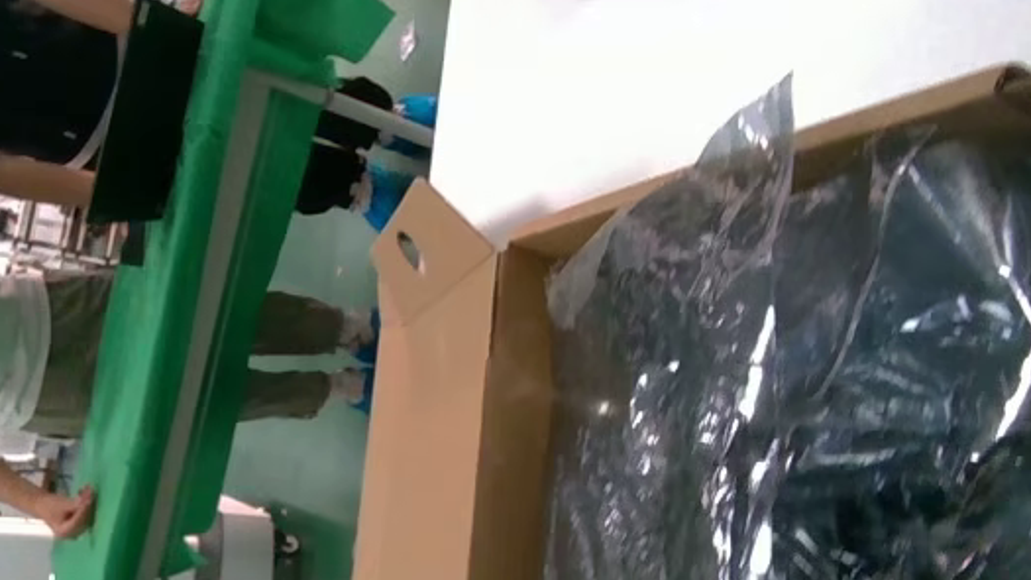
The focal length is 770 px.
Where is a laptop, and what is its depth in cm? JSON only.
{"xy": [140, 154], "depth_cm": 114.3}
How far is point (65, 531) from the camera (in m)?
1.252
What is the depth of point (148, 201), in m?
1.193
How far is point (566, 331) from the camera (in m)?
0.263
